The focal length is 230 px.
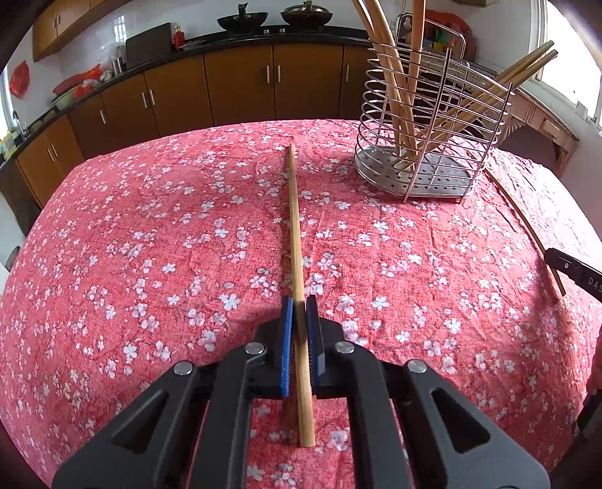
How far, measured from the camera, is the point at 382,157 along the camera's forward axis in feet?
0.737

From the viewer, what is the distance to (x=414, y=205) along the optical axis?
0.632 feet

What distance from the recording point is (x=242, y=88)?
1.056 meters

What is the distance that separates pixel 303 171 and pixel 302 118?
125.0cm

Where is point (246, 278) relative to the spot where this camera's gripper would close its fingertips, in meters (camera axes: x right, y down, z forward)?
(-0.034, -0.013, 0.013)

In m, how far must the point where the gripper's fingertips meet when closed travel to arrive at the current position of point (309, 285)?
0.016

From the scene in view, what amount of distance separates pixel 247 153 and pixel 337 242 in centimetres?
15.2

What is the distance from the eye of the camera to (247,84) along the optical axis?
104.2cm

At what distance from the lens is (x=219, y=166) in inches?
8.89

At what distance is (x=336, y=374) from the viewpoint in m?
0.069

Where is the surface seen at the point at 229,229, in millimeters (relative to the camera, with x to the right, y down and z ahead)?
(-53, -12, 170)

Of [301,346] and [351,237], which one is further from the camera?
[351,237]

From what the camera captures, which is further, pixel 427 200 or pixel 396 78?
pixel 427 200

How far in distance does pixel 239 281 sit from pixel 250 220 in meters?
0.054

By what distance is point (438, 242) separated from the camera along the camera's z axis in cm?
16.4

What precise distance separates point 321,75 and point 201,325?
136.3 centimetres

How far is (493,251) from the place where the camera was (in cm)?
15.9

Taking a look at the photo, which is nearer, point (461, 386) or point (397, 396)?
point (397, 396)

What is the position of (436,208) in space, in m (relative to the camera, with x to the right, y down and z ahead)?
(0.128, -0.034, 0.191)

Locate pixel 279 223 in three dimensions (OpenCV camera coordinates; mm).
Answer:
(-16, -15, 174)

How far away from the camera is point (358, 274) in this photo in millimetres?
147

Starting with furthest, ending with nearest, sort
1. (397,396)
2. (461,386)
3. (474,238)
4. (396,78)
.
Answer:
(474,238), (396,78), (461,386), (397,396)

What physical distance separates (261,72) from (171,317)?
1.321m

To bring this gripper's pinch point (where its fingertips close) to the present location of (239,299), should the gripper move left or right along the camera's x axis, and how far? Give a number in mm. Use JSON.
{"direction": "left", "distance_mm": 36}

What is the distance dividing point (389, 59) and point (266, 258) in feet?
0.553

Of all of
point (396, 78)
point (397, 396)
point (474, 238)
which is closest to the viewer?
point (397, 396)

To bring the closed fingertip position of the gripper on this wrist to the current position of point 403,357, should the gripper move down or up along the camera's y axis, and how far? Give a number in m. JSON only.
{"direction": "down", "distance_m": 0.029}
